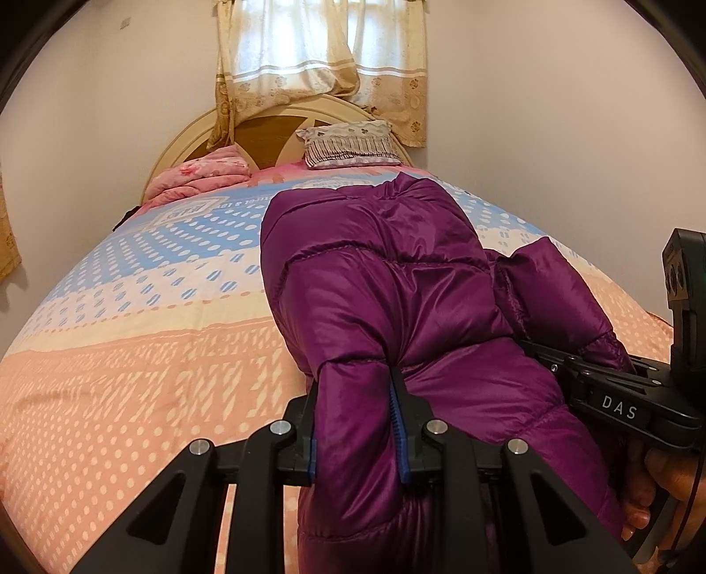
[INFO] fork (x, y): Can't see any fork
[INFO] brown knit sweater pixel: No brown knit sweater in this image
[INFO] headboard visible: Yes
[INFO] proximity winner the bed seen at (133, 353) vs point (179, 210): The bed seen at (133, 353)
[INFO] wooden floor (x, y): No wooden floor visible
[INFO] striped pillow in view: Yes
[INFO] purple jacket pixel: (397, 300)
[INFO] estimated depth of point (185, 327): 31 cm
